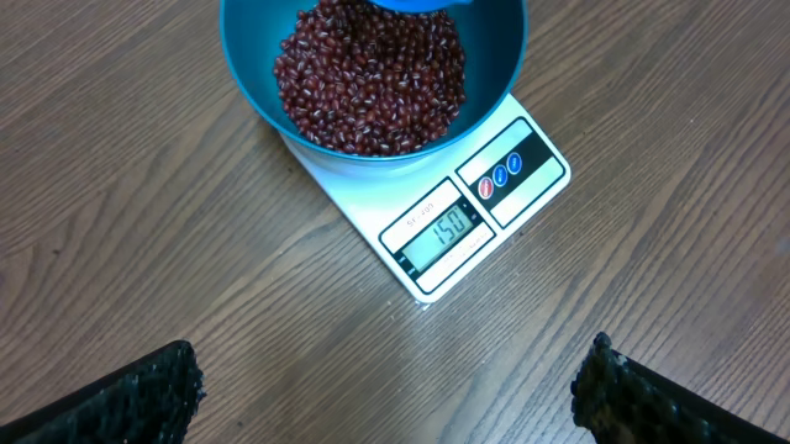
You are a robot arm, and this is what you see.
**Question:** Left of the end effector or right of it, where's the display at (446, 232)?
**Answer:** Right

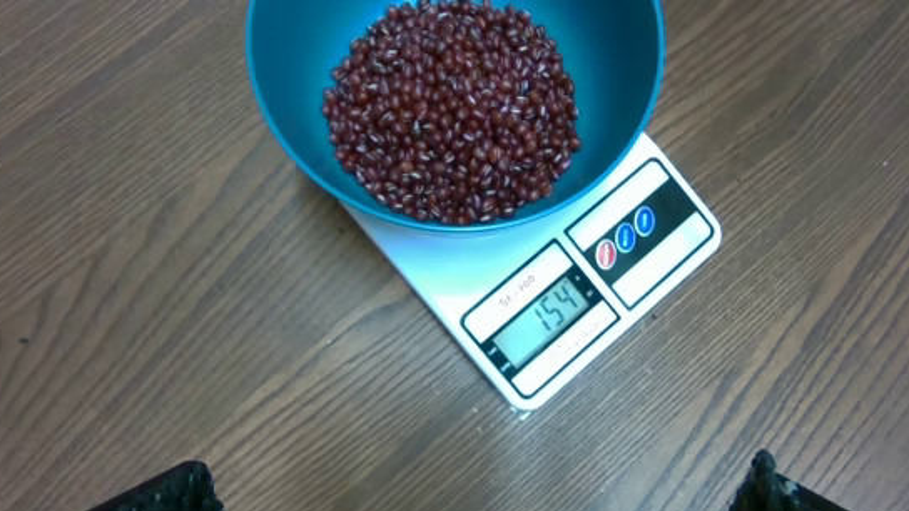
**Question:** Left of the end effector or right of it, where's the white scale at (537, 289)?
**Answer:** Right

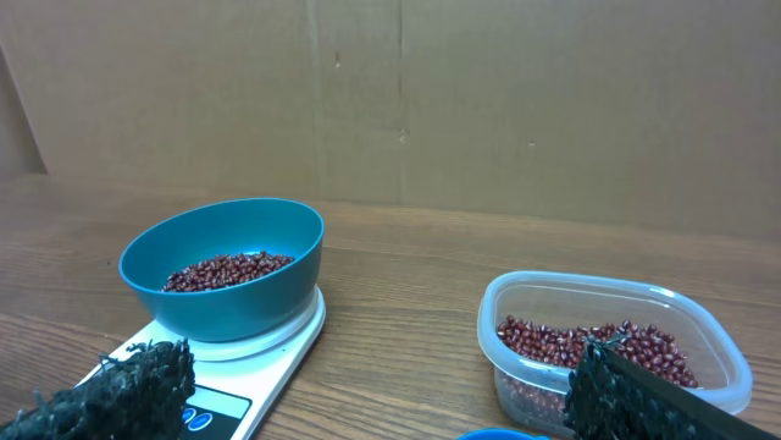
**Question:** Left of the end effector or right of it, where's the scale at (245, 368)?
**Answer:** Left

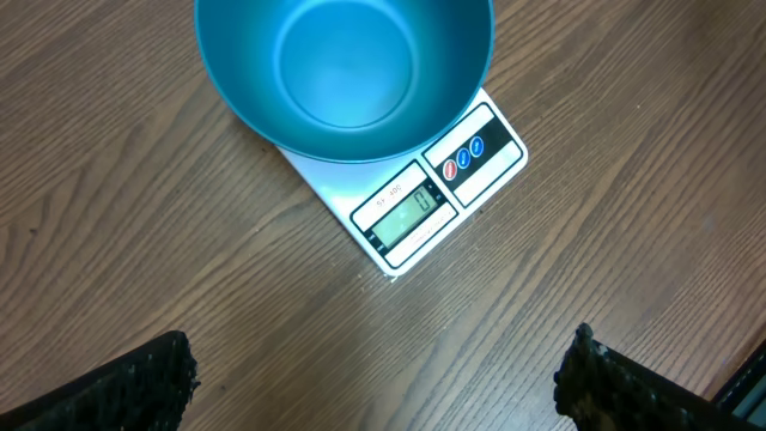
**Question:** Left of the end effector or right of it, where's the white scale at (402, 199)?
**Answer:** Right

